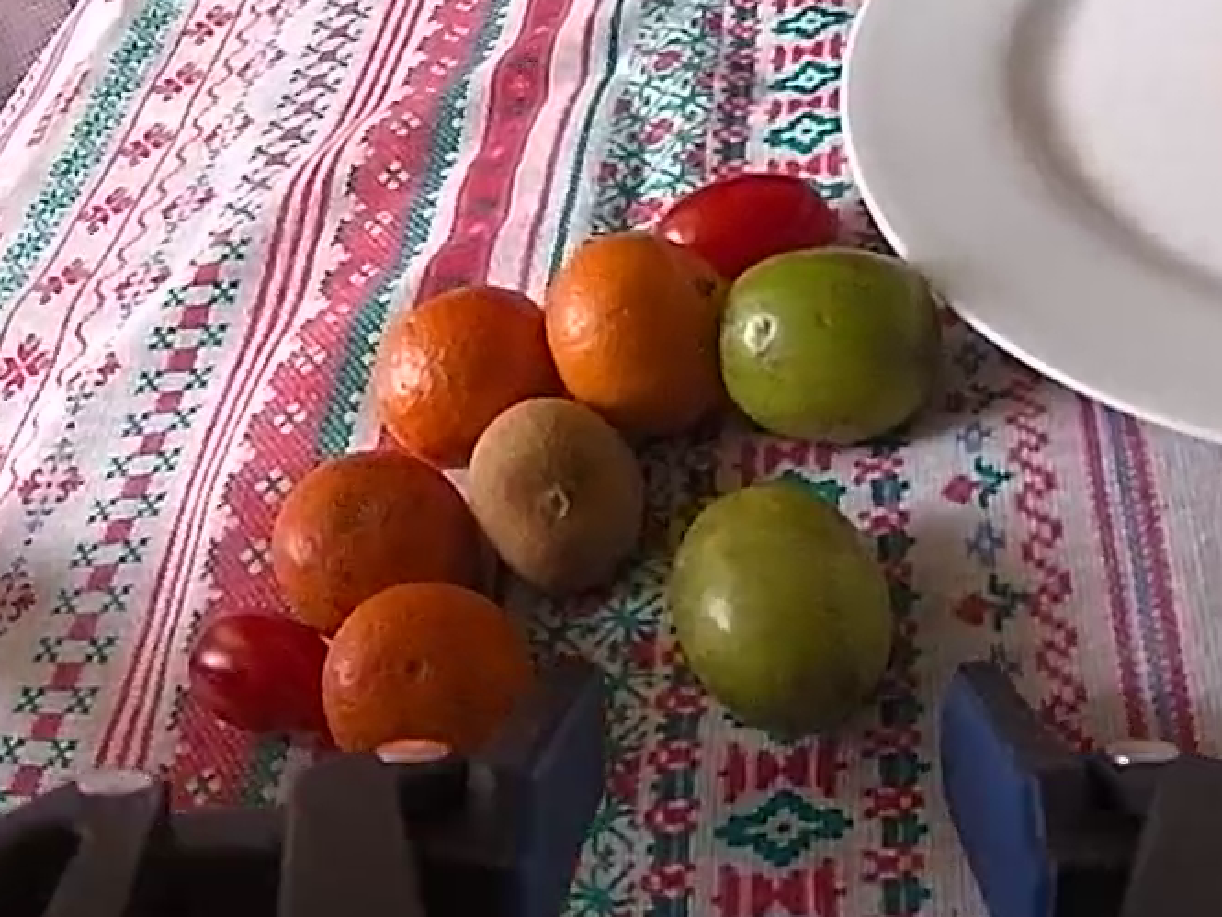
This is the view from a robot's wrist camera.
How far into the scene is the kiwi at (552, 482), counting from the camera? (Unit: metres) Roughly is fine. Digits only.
0.20
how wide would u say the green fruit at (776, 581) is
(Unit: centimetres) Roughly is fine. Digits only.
3
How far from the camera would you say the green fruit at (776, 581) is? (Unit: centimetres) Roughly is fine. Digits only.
17
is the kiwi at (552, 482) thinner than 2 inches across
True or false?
True
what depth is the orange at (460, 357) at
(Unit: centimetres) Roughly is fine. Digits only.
21
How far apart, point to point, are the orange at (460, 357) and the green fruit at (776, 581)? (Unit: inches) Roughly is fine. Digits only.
3
